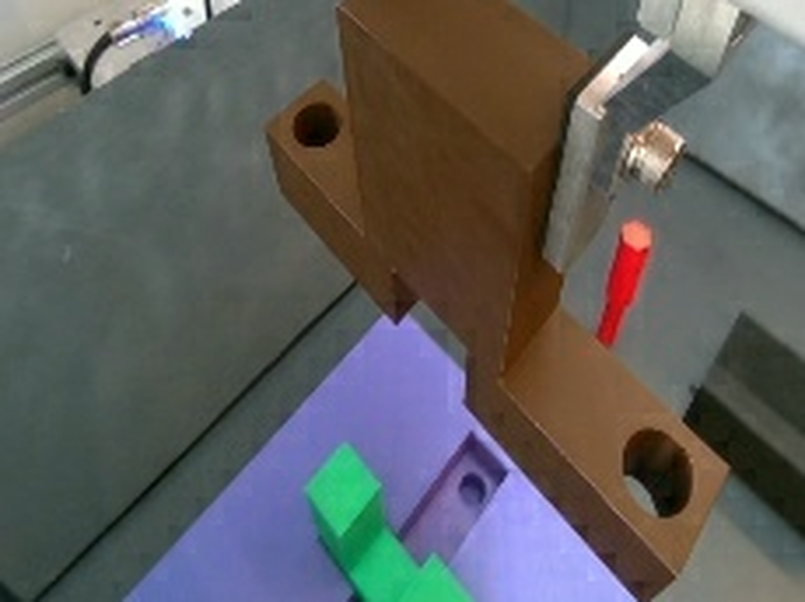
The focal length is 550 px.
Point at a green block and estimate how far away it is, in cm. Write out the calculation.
Pixel: (344, 495)
Edge pixels: (315, 476), (377, 538)
Size in pixels = √((377 - 315)² + (538 - 476)²) = 88 px
True size ≈ 5.0 cm
Depth = focal length × true size / size in pixels = 550 × 5.0 / 88 = 31.2 cm
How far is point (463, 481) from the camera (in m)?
0.386
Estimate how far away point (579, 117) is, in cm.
11.3
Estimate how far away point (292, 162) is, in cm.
22.6
